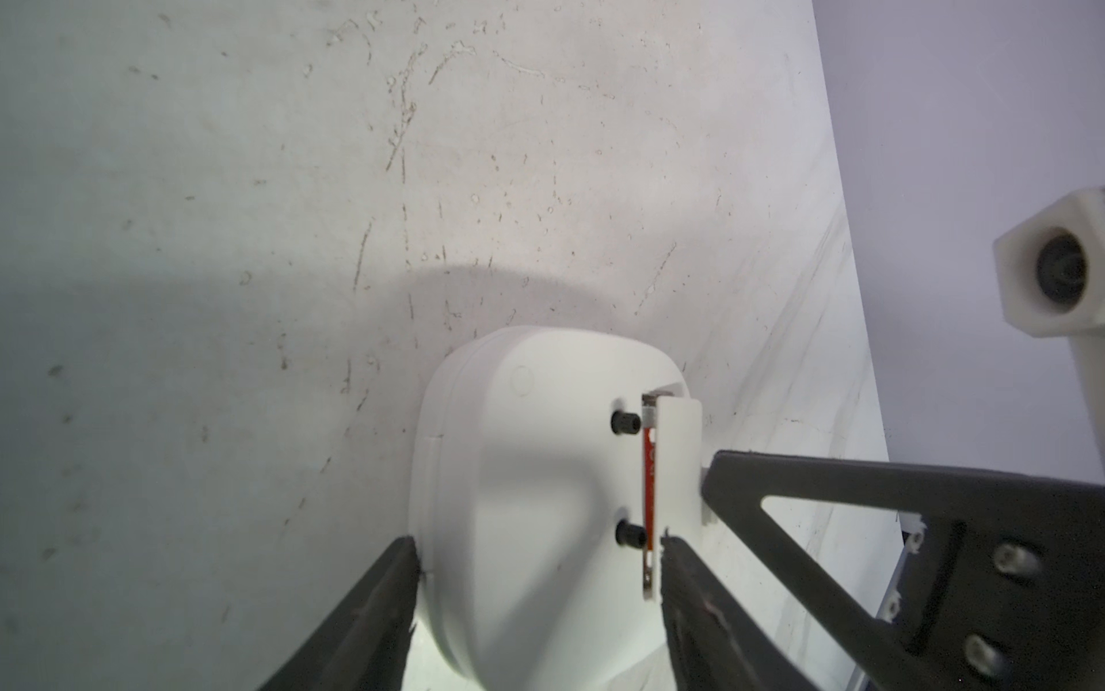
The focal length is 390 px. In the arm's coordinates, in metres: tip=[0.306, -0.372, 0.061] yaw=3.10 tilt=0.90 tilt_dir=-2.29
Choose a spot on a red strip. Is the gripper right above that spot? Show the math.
Red strip: at (648, 473)
Where the gripper would land: (543, 559)
Gap right in the image ≈ 0.040 m
Gap up in the image ≈ 0.017 m
Image right, in the arm's axes = (cos(yaw), sin(yaw)) = (cos(3.10), sin(3.10)) = (-0.999, 0.042)
Image up, in the arm's axes = (-sin(yaw), cos(yaw)) = (-0.042, -0.999)
Move = gap right * image right + gap up * image up = 0.040 * (-0.999, 0.042) + 0.017 * (-0.042, -0.999) = (-0.041, -0.015) m
Goal = tip + move = (0.306, -0.372) + (-0.041, -0.015) = (0.265, -0.387) m
Length of the move = sqrt((-0.041)^2 + (-0.015)^2) = 0.044 m
Lined up (within 0.02 m)? 0.044 >= 0.02, so no
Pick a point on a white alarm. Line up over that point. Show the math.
White alarm: at (527, 479)
Where the gripper would land: (543, 559)
Gap right in the image ≈ -0.006 m
Gap up in the image ≈ 0.019 m
Image right, in the arm's axes = (cos(yaw), sin(yaw)) = (cos(3.10), sin(3.10)) = (-0.999, 0.042)
Image up, in the arm's axes = (-sin(yaw), cos(yaw)) = (-0.042, -0.999)
Move = gap right * image right + gap up * image up = -0.006 * (-0.999, 0.042) + 0.019 * (-0.042, -0.999) = (0.005, -0.019) m
Goal = tip + move = (0.306, -0.372) + (0.005, -0.019) = (0.311, -0.391) m
Length of the move = sqrt(0.005^2 + (-0.019)^2) = 0.01965 m
Lined up to begin with (within 0.02 m)? 0.01965 < 0.02, so yes
